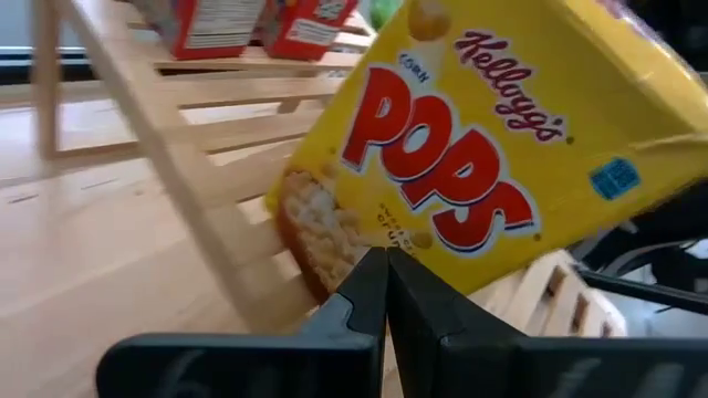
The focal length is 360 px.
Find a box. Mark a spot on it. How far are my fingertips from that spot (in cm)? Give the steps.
Where the fingertips would meet: at (389, 264), depth ≈ 11.0 cm
Box: at (510, 128), depth ≈ 9.6 cm
Ahead = object depth − fingertip depth = 9.6 − 11.0 = -1.4 cm
Right of the fingertips ≈ 3.1 cm
Down from the fingertips ≈ -3.9 cm
Straight-line distance = √(ahead² + right² + down²) = √((-1.4)² + 3.1² + (-3.9)²) = 5.2 cm
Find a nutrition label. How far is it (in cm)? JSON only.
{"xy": [237, 23], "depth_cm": 18.3}
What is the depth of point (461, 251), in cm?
10.9
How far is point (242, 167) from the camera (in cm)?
16.0
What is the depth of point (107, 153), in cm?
30.9
